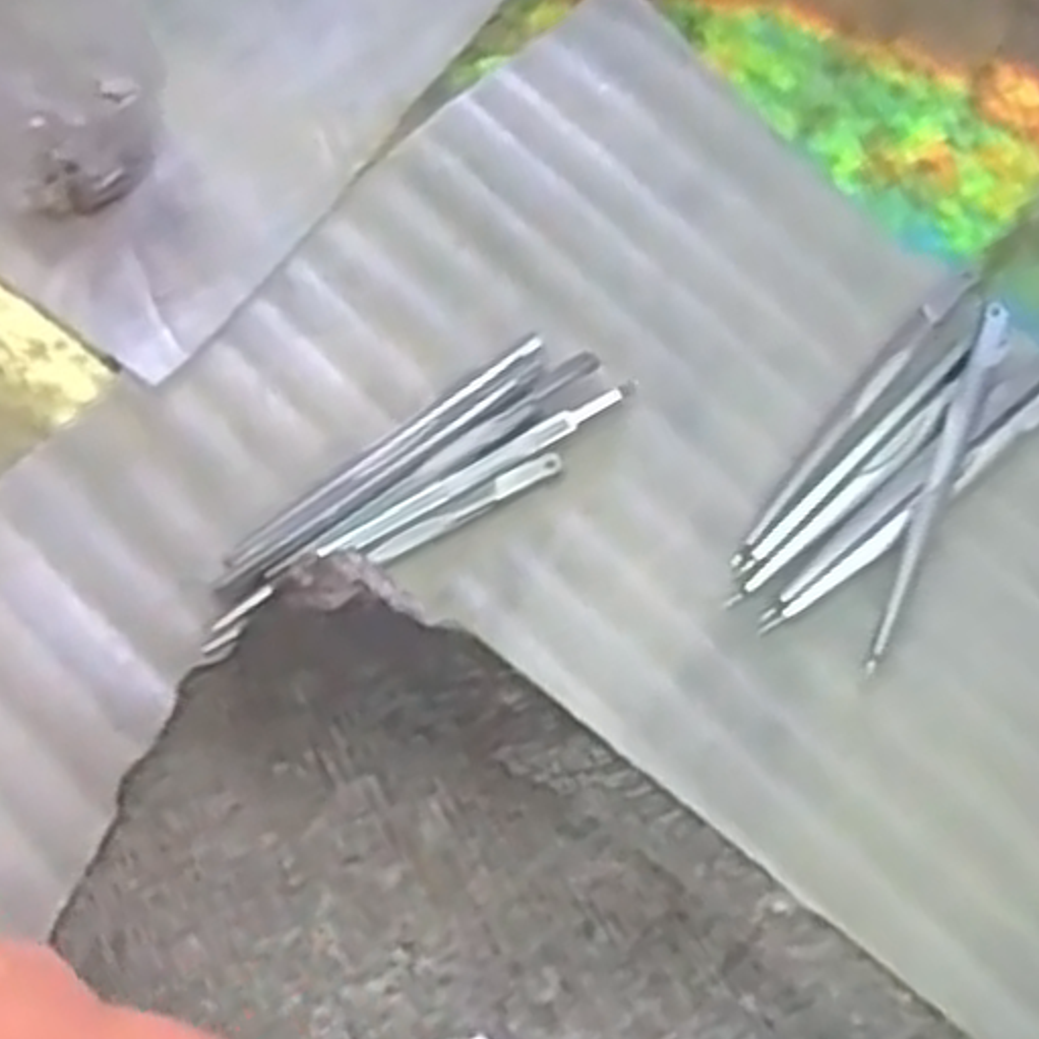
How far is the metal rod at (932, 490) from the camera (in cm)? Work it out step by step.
Endpoints: (1002, 306), (866, 672)
True span ≈ 10.3 cm
Apparent span = √((1002 - 866)² + (672 - 306)²) = 390 px
Focal length ≈ 1370 px
Distance from the camera = focal length × true span / apparent span = 1370 × 10.3 / 390 = 36.2 cm
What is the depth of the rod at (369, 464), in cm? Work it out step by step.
Endpoints: (227, 576), (542, 349)
True span ≈ 10.3 cm
Apparent span = √((542 - 227)² + (576 - 349)²) = 388 px
Distance from the camera = focal length × true span / apparent span = 1370 × 10.3 / 388 = 36.4 cm
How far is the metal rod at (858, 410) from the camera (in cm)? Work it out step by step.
Endpoints: (974, 285), (738, 573)
True span ≈ 10.1 cm
Apparent span = √((974 - 738)² + (573 - 285)²) = 372 px
Distance from the camera = focal length × true span / apparent span = 1370 × 10.1 / 372 = 37.2 cm
